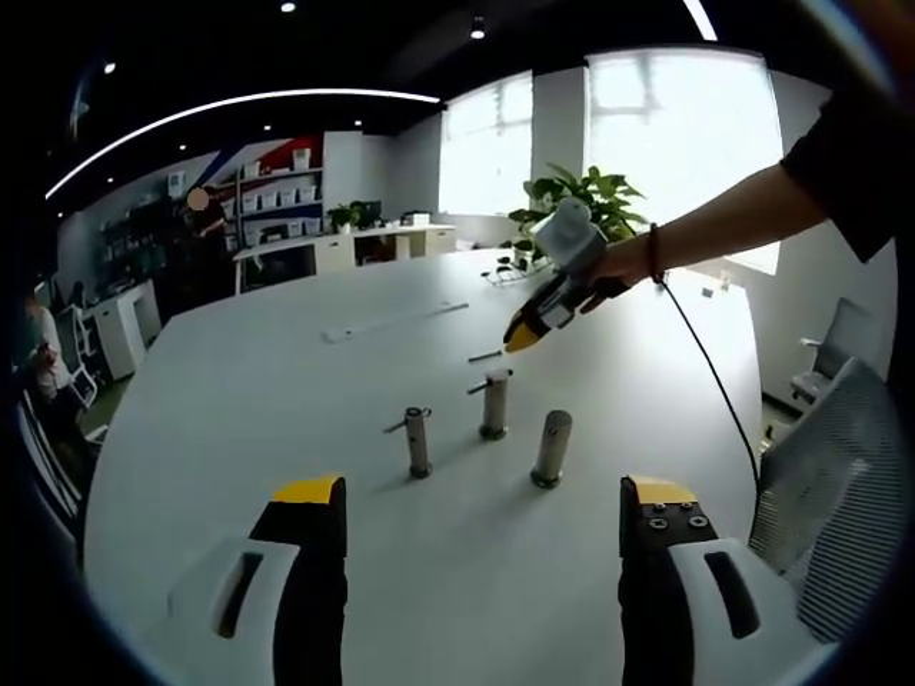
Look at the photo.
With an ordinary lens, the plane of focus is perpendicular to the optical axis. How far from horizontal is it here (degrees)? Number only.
65

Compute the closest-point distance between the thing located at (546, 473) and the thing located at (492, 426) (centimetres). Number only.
5

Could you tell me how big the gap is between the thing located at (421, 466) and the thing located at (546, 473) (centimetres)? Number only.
8

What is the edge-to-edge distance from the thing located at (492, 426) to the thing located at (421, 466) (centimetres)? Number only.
6

